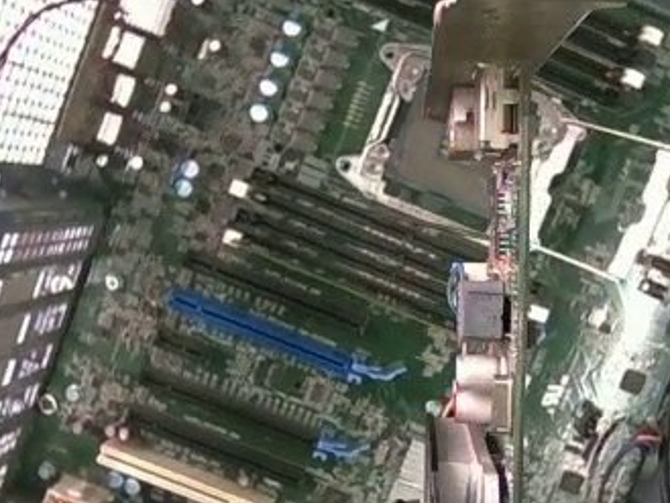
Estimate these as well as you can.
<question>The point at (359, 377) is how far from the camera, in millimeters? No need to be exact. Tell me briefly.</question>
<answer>About 376 mm from the camera.</answer>
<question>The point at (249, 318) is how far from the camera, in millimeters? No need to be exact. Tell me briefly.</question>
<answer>About 389 mm from the camera.</answer>
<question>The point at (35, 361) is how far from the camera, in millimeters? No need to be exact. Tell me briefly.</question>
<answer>About 381 mm from the camera.</answer>
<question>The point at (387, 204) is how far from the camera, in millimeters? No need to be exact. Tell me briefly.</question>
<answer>About 381 mm from the camera.</answer>
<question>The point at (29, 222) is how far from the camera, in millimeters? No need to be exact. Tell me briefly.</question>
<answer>About 321 mm from the camera.</answer>
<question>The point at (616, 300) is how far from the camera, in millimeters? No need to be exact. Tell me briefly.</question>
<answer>About 374 mm from the camera.</answer>
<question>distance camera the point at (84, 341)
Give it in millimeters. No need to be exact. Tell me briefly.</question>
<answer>Depth: 402 mm.</answer>
